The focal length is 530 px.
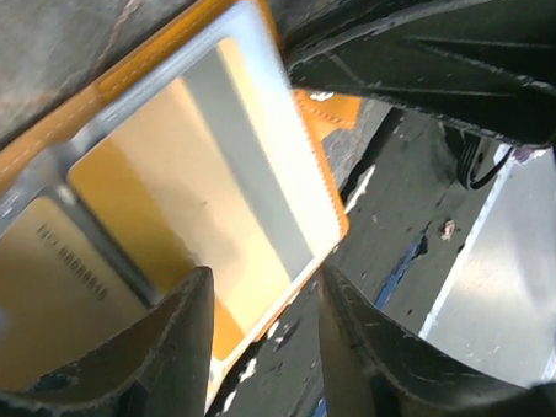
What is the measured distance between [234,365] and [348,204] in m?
0.076

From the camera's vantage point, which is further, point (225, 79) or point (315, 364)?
point (315, 364)

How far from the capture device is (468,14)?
0.133 meters

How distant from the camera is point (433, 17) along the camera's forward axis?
13.4cm

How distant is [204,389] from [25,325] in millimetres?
42

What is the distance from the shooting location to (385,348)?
0.292 feet

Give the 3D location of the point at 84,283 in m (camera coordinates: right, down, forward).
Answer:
(-0.046, 0.018, 0.124)

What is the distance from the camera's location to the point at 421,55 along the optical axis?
0.146 m

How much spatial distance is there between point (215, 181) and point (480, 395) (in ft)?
0.309

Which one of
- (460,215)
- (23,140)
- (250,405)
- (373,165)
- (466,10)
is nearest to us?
(23,140)

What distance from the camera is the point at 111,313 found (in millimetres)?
131

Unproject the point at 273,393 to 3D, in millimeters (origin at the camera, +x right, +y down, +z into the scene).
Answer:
(-2, 71, 203)

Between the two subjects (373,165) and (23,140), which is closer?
(23,140)

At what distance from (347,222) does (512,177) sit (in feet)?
0.619

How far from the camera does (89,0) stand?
11.6cm

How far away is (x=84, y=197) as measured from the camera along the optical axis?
0.393 feet

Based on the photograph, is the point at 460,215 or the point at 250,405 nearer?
the point at 250,405

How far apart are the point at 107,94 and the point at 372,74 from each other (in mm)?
75

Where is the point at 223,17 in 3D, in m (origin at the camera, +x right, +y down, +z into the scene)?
(-0.014, -0.047, 0.132)

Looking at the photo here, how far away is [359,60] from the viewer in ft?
0.490

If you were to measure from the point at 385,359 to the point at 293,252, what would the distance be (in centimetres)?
9.5

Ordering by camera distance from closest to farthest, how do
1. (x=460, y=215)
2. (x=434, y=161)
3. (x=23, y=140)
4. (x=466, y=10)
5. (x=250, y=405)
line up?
(x=23, y=140) → (x=466, y=10) → (x=250, y=405) → (x=434, y=161) → (x=460, y=215)

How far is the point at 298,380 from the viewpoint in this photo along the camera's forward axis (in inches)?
8.45
